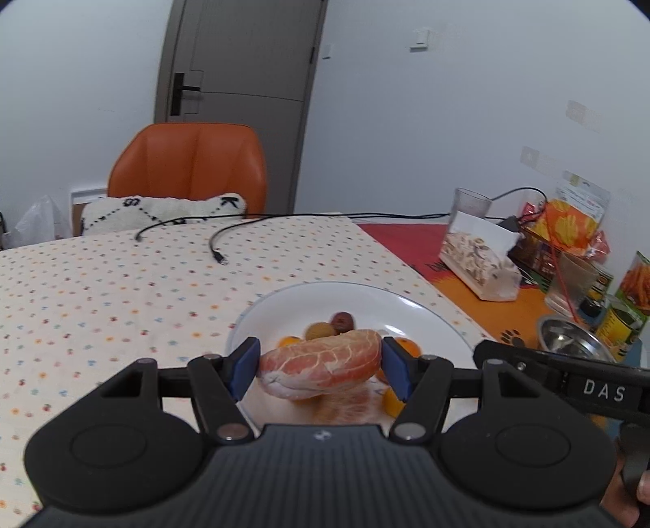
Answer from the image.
Given 2 inches, is the spot at pixel (498, 377) nearer the camera than that? (Y/N)
N
Report the depth value at the spot at pixel (266, 91).
57.7 inches
How far back from the lens is the spot at pixel (408, 155)?
40.9 inches
